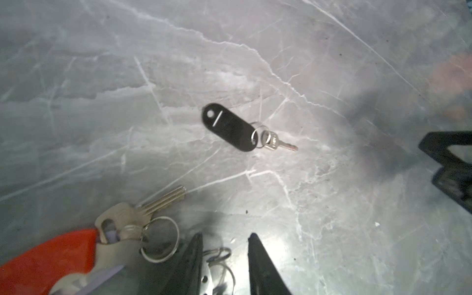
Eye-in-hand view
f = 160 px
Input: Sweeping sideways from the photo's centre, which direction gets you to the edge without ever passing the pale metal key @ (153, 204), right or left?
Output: right
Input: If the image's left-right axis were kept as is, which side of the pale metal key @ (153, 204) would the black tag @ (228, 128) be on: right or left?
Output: right
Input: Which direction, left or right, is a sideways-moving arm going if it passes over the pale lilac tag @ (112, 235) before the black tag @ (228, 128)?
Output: right
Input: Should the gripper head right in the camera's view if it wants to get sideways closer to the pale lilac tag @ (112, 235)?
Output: no
